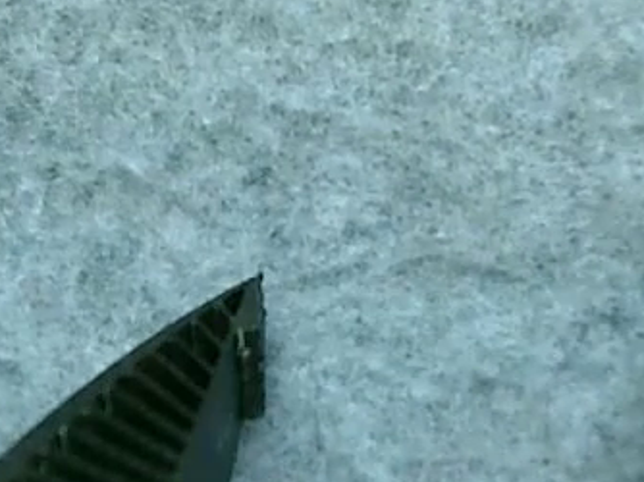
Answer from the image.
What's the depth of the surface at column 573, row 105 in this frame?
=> 0.115 m
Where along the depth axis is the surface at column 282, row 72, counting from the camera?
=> 0.120 m
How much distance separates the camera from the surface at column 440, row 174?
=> 0.119 m
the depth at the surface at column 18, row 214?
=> 0.128 m
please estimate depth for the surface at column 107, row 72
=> 0.123 m
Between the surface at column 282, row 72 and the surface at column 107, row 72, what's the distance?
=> 0.026 m
